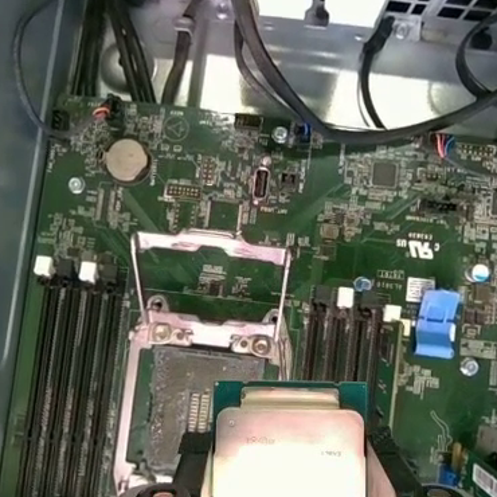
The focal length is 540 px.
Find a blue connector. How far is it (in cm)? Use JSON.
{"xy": [435, 324], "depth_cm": 24.5}
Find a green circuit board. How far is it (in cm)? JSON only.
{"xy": [387, 216], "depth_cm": 25.3}
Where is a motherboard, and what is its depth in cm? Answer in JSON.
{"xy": [494, 305], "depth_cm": 24.9}
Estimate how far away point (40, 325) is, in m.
0.246
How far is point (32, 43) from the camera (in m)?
0.233
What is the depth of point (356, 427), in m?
0.150
